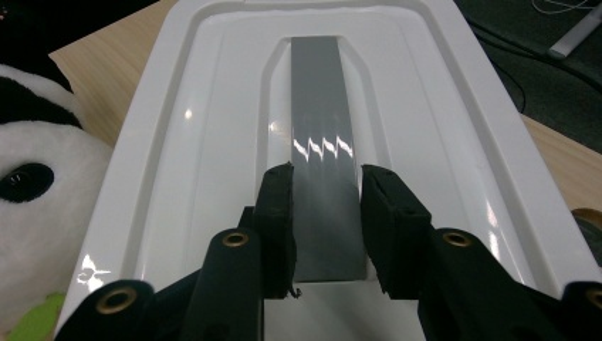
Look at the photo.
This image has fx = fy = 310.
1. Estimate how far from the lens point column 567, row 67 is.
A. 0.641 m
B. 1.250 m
B. 1.250 m
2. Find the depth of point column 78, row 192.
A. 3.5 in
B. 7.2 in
B. 7.2 in
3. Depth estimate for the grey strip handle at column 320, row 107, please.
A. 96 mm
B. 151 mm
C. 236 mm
B. 151 mm
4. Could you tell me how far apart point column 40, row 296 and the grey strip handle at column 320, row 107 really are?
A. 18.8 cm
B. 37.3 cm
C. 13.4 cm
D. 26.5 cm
A. 18.8 cm
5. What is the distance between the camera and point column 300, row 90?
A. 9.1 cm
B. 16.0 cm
B. 16.0 cm
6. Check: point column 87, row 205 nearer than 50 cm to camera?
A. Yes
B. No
A. Yes
